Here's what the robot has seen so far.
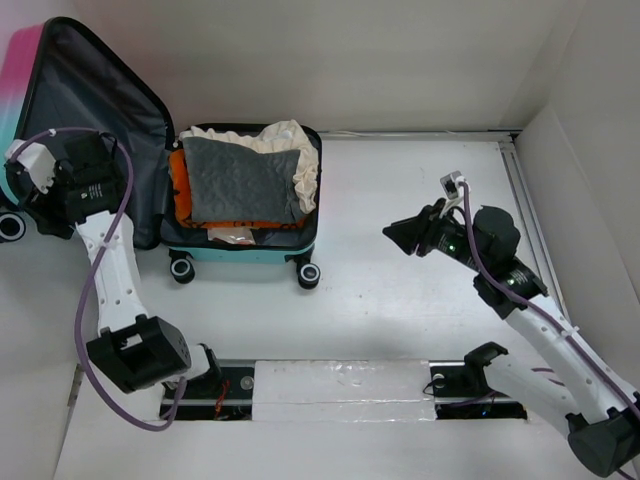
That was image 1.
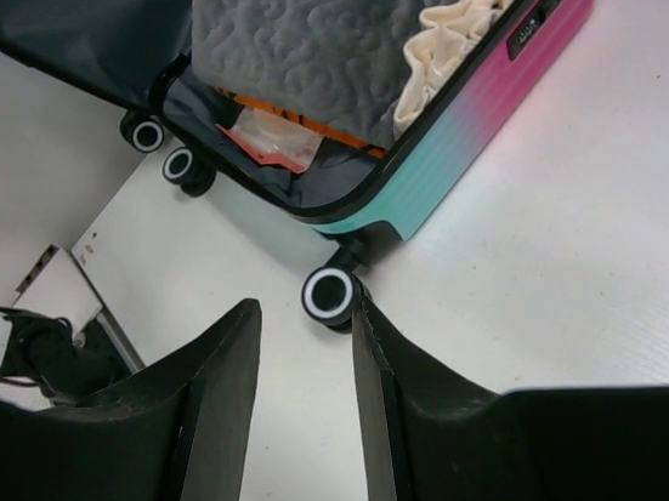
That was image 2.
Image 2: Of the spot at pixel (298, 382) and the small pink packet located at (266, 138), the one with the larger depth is the small pink packet located at (266, 138).
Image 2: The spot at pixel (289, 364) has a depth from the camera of 0.470 m.
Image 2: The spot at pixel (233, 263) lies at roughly 0.567 m from the camera.
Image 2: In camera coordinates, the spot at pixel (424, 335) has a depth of 0.417 m.
